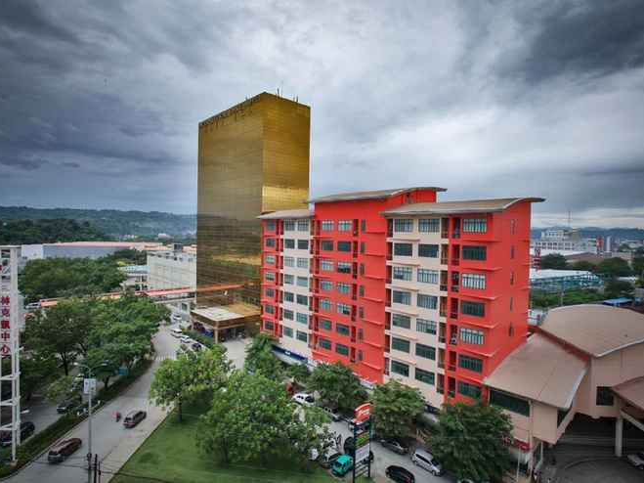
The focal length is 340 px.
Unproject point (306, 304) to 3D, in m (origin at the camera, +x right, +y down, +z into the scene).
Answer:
(-1.73, 7.02, 38.39)

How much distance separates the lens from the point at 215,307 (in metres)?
55.4

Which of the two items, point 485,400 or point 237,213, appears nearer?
point 485,400

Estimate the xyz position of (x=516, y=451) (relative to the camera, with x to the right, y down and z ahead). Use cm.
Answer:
(1259, 1356, 2219)

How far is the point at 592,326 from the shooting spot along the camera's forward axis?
28.2 meters

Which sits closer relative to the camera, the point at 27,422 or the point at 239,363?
the point at 27,422

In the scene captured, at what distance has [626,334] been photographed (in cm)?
2527

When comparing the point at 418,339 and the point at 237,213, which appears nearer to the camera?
the point at 418,339

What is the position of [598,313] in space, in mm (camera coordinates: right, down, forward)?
(24877, 6454, 30768)

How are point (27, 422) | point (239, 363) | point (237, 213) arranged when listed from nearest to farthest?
point (27, 422)
point (239, 363)
point (237, 213)

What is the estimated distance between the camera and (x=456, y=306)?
26.1m

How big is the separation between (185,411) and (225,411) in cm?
961

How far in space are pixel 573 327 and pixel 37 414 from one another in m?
46.1

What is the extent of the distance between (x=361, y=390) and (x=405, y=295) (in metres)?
8.82

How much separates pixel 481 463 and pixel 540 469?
588 cm

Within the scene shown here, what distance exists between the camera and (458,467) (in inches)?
813

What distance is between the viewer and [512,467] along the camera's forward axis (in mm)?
21926

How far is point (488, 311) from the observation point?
2404 centimetres

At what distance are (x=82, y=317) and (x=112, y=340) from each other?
4352 mm

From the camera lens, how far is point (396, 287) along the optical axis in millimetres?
29126

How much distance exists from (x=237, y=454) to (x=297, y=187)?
35519mm

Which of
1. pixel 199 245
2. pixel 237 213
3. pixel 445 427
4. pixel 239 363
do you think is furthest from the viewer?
pixel 199 245

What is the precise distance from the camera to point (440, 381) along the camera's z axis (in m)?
26.6
